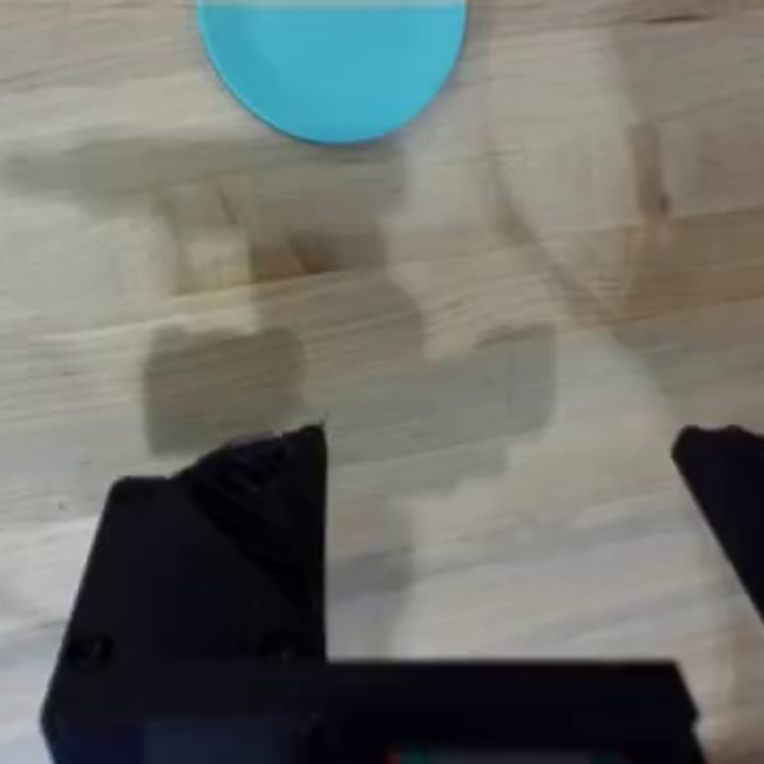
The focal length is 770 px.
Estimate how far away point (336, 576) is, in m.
0.375
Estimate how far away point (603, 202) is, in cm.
36.7
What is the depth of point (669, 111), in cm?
36.5
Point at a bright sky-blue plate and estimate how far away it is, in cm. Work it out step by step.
Location: (332, 60)
Edge pixels: (215, 72), (450, 72)
Apparent span = 450 − 215 = 235 px
Real span ≈ 10.1 cm
Distance from the camera = focal length × real span / apparent span = 770 × 10.1 / 235 = 33.1 cm
